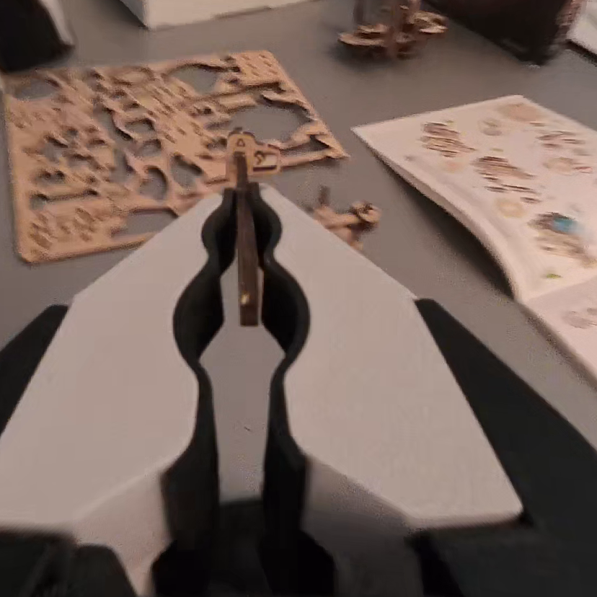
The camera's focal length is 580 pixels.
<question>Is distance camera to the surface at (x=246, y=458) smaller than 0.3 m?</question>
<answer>Yes</answer>
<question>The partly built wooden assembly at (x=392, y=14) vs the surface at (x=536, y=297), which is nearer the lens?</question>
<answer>surface at (x=536, y=297)</answer>
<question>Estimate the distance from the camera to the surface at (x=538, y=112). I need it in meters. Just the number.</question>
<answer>0.398</answer>
